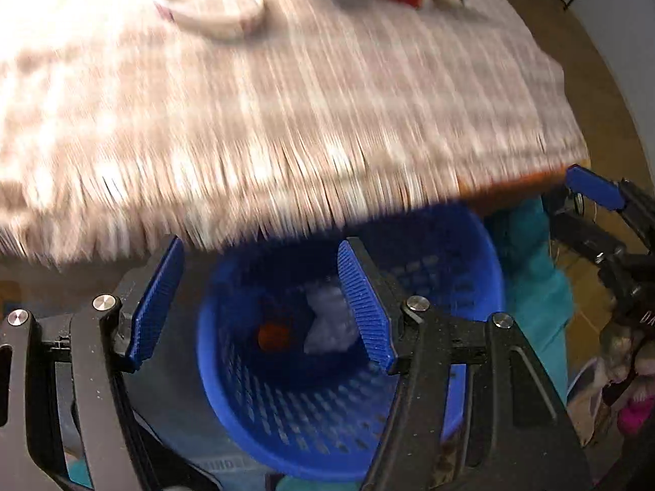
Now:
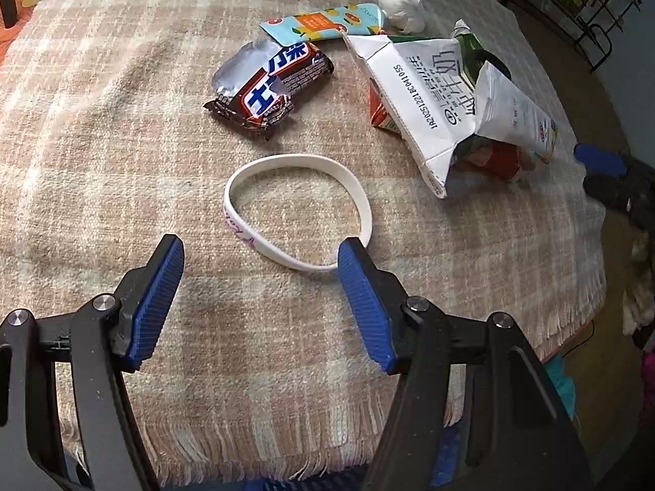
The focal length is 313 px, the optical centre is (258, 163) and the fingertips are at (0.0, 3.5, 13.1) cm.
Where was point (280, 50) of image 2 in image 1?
out of view
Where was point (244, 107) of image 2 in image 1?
out of view
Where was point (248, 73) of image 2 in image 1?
out of view
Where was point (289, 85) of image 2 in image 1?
out of view
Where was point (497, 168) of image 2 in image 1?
out of view
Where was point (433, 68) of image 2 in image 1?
out of view
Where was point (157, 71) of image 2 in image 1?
out of view
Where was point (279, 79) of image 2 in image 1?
out of view
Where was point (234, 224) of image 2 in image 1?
[159, 10]
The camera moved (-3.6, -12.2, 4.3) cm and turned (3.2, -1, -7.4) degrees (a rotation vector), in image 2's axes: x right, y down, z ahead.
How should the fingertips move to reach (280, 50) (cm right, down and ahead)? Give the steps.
Same point in image 1: out of view, so can't triangulate
Depth by eye ≈ 18.5 cm
Right of the camera ≈ 1.3 cm
Down from the camera ≈ -7.0 cm
From the fingertips = (right, down, depth) − fingertips = (1.3, -7.0, 18.5) − (0.0, 3.5, 13.1) = (1.3, -10.5, 5.4) cm
If I closed now, would that point be between the fingertips? no
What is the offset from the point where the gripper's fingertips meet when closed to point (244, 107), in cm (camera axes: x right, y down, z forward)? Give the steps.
Same point in image 1: out of view, so can't triangulate
Depth by eye ≈ 16.3 cm
Right of the camera = (x − centre x) × depth / focal length = (244 − 258) × 16.3 / 313 = -0.7 cm
Down from the camera = (y − centre y) × depth / focal length = (107 − 163) × 16.3 / 313 = -2.9 cm
From the fingertips = (right, down, depth) − fingertips = (-0.7, -2.9, 16.3) − (0.0, 3.5, 13.1) = (-0.7, -6.4, 3.2) cm
If I closed now, would that point be between the fingertips? no
